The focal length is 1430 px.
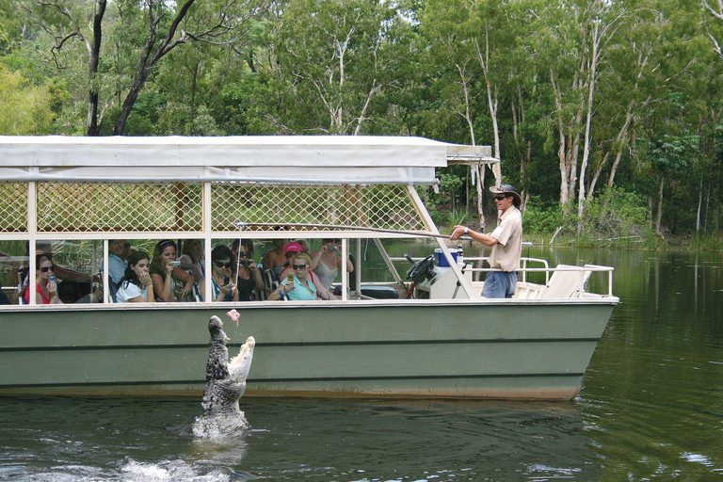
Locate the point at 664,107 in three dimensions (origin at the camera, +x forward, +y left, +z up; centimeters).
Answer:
(6694, -1416, 623)

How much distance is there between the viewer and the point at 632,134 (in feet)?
233

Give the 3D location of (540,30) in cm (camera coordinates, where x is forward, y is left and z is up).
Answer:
(6550, -821, 963)

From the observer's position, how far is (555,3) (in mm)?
65500

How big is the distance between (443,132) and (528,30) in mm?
11541

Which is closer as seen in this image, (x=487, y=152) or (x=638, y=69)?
(x=487, y=152)

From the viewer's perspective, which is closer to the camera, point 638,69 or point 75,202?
point 75,202

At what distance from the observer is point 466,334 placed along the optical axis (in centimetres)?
1316

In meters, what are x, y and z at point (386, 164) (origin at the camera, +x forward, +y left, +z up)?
(13.20, -0.23, 0.71)

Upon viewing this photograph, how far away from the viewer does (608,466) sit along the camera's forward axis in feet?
37.0

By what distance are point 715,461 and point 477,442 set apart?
196 cm

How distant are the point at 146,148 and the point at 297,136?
8.49 feet

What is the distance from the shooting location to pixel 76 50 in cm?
7850

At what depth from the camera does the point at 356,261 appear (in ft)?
50.3

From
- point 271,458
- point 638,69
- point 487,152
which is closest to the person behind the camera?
point 271,458

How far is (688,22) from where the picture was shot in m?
62.9

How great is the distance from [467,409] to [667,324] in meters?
11.5

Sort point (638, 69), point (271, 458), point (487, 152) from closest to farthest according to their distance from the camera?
point (271, 458), point (487, 152), point (638, 69)

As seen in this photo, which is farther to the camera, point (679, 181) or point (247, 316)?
point (679, 181)

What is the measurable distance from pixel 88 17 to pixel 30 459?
45.6 metres

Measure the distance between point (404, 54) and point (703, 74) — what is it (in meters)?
15.5

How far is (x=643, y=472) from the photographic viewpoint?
11031mm

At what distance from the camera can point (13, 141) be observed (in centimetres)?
1259
